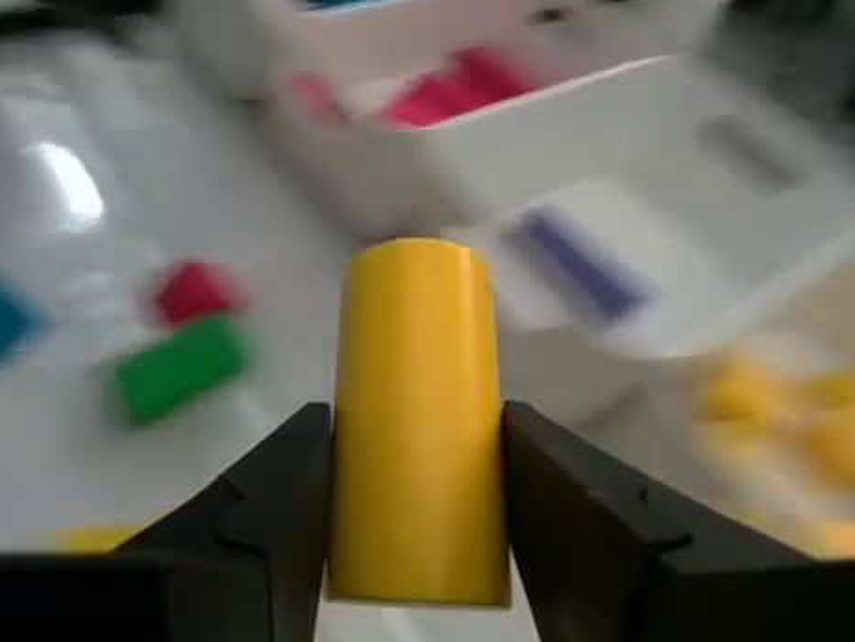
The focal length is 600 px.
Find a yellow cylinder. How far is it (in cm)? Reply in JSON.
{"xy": [419, 535], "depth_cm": 8.5}
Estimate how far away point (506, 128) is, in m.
0.294
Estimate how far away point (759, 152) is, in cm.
32.3
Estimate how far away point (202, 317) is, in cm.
27.6
